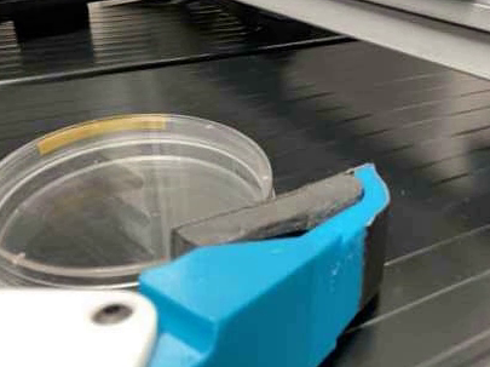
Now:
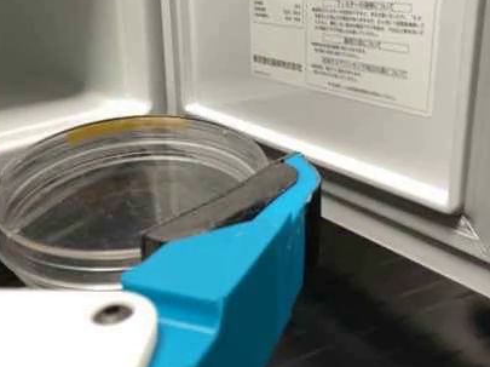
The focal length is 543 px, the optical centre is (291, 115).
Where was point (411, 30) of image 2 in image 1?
out of view
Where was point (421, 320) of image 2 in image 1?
[415, 129]
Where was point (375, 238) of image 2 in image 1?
[369, 35]
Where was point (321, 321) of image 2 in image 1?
[300, 126]
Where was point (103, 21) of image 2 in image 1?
out of view
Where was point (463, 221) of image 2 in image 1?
out of view
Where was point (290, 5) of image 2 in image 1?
out of view
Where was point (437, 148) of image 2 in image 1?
out of view
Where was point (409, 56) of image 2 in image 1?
out of view
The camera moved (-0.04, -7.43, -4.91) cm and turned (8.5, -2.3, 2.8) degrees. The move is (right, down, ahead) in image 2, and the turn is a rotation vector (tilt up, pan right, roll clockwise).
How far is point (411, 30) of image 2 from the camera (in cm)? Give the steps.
Same point in image 1: out of view, so can't triangulate
Depth ≈ 27.4 cm
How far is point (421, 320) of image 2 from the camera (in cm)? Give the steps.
Same point in image 1: (415, 129)
Lens distortion: small
Without the rotation = (415, 129) rotated by (-8.5, 2.3, -2.8) degrees = (443, 204)
Shift in y = 204 − 320 = -116 px
Pixels from centre = 204 − 115 = 89 px
Depth = (focal length × move down − pixels from centre × move ahead) ÷ shift = (543 × (-7.43) − 89 × (-4.91)) ÷ (-116) = (-4034.49 − (-436.99)) ÷ (-116) = -3597.5 ÷ (-116) = 31.0 cm
